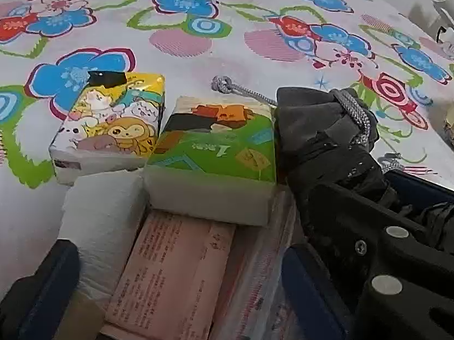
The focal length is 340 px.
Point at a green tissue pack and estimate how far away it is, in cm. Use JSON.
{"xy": [213, 152], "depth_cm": 14.2}
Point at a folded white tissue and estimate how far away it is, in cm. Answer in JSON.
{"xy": [103, 223], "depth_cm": 13.5}
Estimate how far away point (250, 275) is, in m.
0.140
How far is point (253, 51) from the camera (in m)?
0.279
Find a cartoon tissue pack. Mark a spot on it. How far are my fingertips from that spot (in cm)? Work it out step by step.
Where the fingertips would meet: at (177, 244), depth ~ 13.1 cm
Cartoon tissue pack: at (114, 119), depth ~ 17.0 cm
Ahead = object depth - fingertip depth = 17.0 - 13.1 = 3.9 cm
Right of the fingertips ~ -3.2 cm
Down from the fingertips ~ -5.4 cm
Distance = sqrt(ahead**2 + right**2 + down**2) = sqrt(3.9**2 + (-3.2)**2 + (-5.4)**2) = 7.4 cm
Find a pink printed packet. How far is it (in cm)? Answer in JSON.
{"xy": [175, 283], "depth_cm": 12.6}
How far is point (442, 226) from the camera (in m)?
0.082
